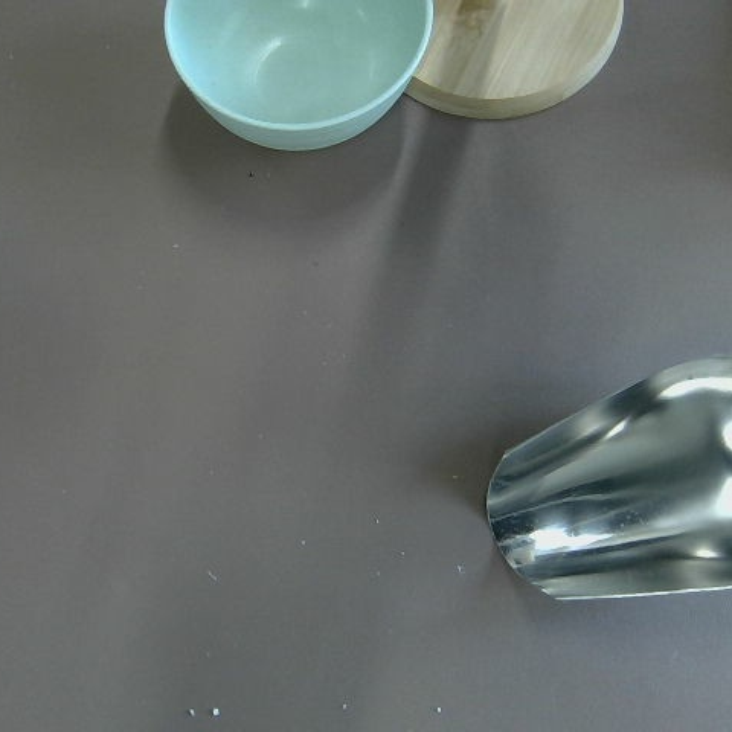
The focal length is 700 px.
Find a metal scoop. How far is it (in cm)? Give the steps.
Pixel: (645, 481)
Endpoints: (629, 387), (645, 595)
Size in the image = √((645 − 629)² + (595 − 387)²) = 209 px
Physical size ≈ 9.3 cm
Distance from the camera = focal length × physical size / size in the image = 700 × 9.3 / 209 = 31.1 cm
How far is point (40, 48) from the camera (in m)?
0.425
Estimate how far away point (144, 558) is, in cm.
34.7
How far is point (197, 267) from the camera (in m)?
0.383
